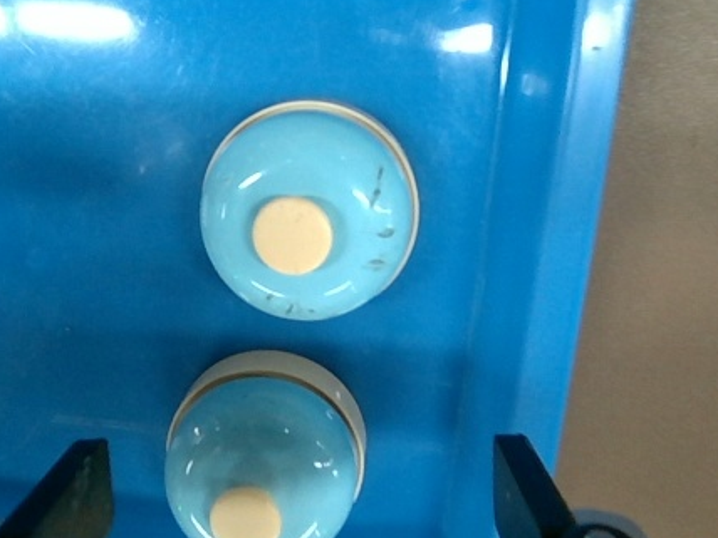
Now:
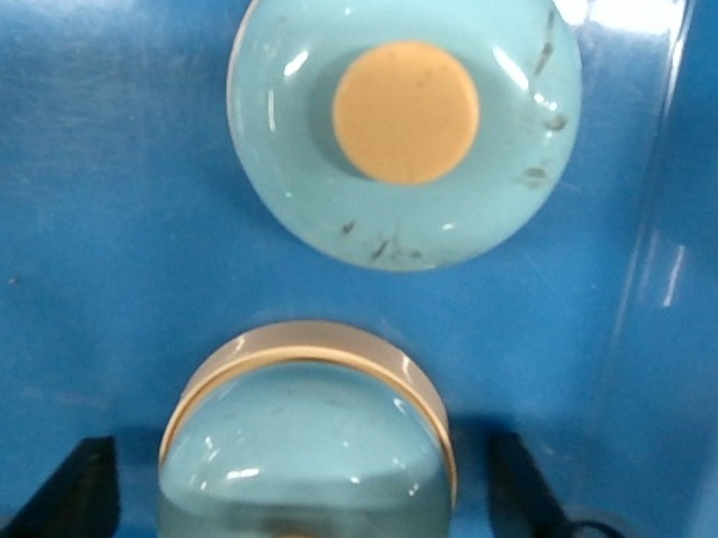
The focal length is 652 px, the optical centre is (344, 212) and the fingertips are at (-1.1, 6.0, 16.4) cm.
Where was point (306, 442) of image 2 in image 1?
[254, 426]
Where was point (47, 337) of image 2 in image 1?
[89, 368]
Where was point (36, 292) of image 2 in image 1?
[82, 336]
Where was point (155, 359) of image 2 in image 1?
[164, 379]
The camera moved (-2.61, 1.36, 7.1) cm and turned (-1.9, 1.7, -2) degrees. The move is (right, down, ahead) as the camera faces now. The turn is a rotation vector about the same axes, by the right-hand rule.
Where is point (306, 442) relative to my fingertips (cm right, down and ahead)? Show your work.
Same point in image 1: (254, 426)
Lens distortion: small
Without the rotation = (254, 426) rotated by (1.9, -1.7, 2) degrees = (228, 400)
Shift in x = 228 - 306 = -78 px
Pixels from centre = 228 - 344 = -116 px
Depth = (focal length * move right - pixels from centre * move ahead) / shift = (652 * (-2.61) - (-116) * 7.1) / (-78) = (-1701.72 - (-823.6)) / (-78) = -878.12 / (-78) = 11.3 cm
Right of the camera = (x - centre x) * depth / focal length = (306 - 344) * 11.3 / 652 = -0.7 cm
Down from the camera = (y - centre y) * depth / focal length = (442 - 212) * 11.3 / 652 = 4.0 cm
From the fingertips = (right, down, depth) - fingertips = (-0.7, 4.0, 11.3) - (-1.1, 6.0, 16.4) = (0.4, -2.0, -5.1) cm
Between the fingers? no
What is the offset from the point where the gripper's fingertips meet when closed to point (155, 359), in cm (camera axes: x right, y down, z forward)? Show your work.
Same point in image 1: (164, 379)
Lens distortion: small
Without the rotation = (164, 379) rotated by (1.9, -1.7, 2) degrees = (139, 351)
Shift in x = 139 - 155 = -16 px
Pixels from centre = 139 - 344 = -205 px
Depth = (focal length * move right - pixels from centre * move ahead) / shift = (652 * (-2.61) - (-205) * 7.1) / (-16) = (-1701.72 - (-1455.5)) / (-16) = -246.22 / (-16) = 15.4 cm
Right of the camera = (x - centre x) * depth / focal length = (155 - 344) * 15.4 / 652 = -4.5 cm
Down from the camera = (y - centre y) * depth / focal length = (359 - 212) * 15.4 / 652 = 3.5 cm
From the fingertips = (right, down, depth) - fingertips = (-4.5, 3.5, 15.4) - (-1.1, 6.0, 16.4) = (-3.4, -2.5, -1.0) cm
Between the fingers? no
